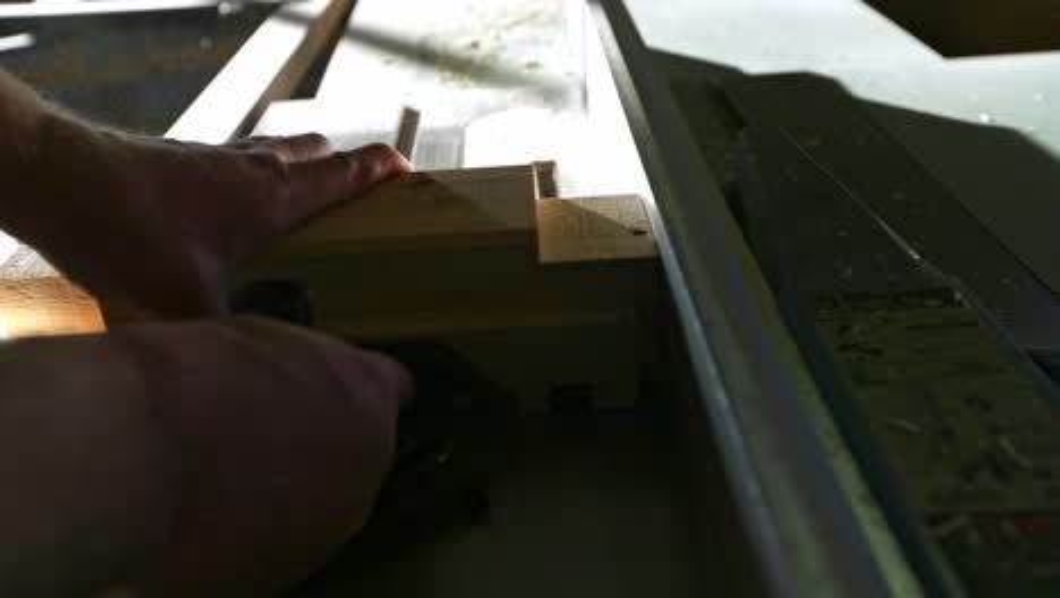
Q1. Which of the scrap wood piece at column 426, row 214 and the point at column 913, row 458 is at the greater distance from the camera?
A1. The scrap wood piece at column 426, row 214

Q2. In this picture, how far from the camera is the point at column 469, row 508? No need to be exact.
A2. 65 centimeters

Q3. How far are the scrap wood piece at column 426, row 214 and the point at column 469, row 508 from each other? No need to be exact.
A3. 17 centimeters

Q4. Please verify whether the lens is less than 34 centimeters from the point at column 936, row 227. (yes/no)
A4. No

